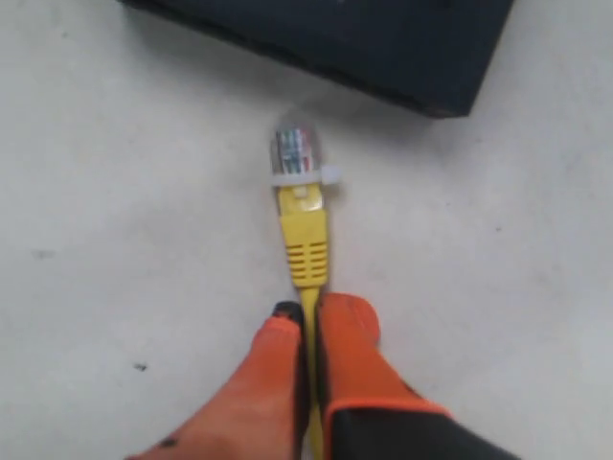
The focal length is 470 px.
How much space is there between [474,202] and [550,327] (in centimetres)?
3.9

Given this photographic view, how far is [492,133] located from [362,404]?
0.251 feet

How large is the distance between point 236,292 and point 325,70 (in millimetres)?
60

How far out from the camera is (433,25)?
0.292ft

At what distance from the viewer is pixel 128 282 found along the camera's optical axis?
0.122 m

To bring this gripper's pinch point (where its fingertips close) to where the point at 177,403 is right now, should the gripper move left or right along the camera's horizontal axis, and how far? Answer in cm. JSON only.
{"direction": "left", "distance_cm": 3.6}

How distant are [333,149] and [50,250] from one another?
3.00 inches

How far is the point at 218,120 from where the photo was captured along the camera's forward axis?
0.382 feet

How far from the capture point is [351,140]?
11.7 cm

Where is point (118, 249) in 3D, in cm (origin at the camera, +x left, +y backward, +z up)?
(4.8, -12.1, -1.0)

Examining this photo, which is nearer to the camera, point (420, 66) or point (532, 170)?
point (420, 66)

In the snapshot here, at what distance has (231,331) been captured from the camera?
0.125 m

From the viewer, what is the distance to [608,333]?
0.125m

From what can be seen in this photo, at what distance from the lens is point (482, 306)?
0.406 feet

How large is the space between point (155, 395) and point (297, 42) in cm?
9.7

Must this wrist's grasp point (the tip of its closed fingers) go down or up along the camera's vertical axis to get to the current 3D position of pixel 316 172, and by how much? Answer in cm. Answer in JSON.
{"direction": "up", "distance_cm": 4.3}

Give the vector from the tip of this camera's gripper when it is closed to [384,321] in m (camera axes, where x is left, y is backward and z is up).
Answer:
(-0.019, -0.004, 0.005)

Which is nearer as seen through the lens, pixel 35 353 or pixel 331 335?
pixel 331 335

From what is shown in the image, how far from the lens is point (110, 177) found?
0.118 m

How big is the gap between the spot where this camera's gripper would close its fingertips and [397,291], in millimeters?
26

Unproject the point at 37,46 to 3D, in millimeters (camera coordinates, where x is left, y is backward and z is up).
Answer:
(64, -114, 39)

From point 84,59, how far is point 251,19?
50 millimetres

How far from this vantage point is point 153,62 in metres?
0.114

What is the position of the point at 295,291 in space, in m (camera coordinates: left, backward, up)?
(0.003, -0.123, -0.021)
